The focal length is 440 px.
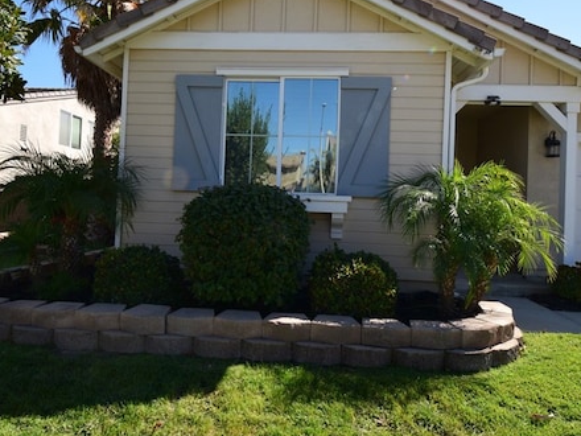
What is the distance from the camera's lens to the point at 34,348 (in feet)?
13.3

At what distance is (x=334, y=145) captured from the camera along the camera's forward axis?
576cm

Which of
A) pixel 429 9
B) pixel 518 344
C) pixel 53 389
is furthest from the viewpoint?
pixel 429 9

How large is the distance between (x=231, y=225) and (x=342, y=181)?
75.5 inches

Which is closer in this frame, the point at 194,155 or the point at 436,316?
the point at 436,316

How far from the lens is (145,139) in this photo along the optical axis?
5.98 meters

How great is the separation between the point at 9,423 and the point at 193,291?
1.85 m

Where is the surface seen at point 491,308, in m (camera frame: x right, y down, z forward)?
(2.12, 0.94, 4.70)

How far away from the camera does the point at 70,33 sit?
360 inches

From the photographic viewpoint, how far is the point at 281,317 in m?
4.11

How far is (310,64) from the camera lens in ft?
18.8

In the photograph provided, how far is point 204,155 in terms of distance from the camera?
5.84 metres

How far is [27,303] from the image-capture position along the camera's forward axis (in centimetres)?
436

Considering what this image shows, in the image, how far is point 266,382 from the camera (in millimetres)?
3509

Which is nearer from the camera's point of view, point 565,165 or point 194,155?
point 194,155

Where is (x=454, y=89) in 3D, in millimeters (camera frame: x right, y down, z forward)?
(2156, -1695, 5739)

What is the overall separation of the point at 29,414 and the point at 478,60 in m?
5.91

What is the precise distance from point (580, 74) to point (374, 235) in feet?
14.0

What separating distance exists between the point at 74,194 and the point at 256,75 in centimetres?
272

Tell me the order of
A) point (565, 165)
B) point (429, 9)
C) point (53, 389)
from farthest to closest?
point (565, 165) > point (429, 9) > point (53, 389)

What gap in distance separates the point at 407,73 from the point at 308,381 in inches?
160

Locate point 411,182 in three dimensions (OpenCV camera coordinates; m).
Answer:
(1.37, -0.40, 4.99)

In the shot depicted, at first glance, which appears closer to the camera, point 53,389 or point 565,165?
point 53,389
